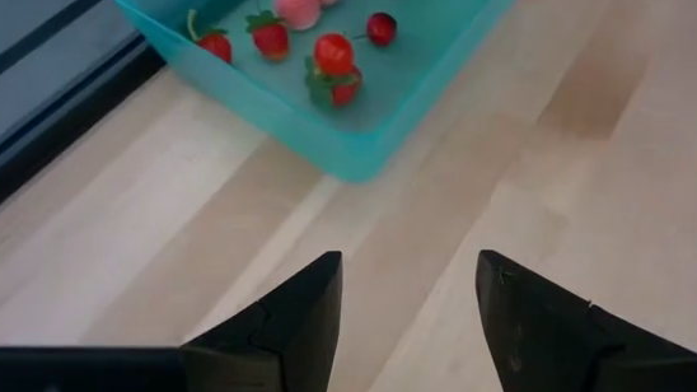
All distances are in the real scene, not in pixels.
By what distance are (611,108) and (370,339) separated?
23.0cm

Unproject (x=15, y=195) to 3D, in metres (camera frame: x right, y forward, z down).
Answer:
(-0.201, 0.259, 0.000)

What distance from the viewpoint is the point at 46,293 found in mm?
234

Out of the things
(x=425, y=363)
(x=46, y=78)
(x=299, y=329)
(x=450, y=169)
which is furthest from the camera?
(x=46, y=78)

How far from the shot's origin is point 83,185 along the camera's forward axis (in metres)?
0.262

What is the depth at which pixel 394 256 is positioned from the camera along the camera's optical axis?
0.239 m

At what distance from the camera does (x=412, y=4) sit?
1.064 feet

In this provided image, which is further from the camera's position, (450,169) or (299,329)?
(450,169)

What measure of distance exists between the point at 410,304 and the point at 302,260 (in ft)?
0.218

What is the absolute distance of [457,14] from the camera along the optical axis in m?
0.320

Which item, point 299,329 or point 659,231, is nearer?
point 299,329

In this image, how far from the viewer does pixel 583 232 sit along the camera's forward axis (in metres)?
0.242

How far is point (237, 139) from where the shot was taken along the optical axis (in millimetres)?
274

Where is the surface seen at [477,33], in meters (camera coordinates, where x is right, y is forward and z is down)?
(0.091, 0.286, -0.114)

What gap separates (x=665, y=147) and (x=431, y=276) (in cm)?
18.9

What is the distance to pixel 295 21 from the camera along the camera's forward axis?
30.3cm

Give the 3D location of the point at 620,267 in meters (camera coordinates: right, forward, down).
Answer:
(0.160, 0.232, 0.043)

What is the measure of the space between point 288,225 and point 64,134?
156 mm

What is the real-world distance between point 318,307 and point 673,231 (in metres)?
0.262

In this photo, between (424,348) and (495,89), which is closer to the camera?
(424,348)

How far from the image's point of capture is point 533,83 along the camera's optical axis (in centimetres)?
29.1

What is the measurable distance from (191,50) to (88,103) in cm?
9.5

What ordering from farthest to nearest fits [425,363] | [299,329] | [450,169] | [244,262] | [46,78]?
[46,78], [450,169], [244,262], [425,363], [299,329]
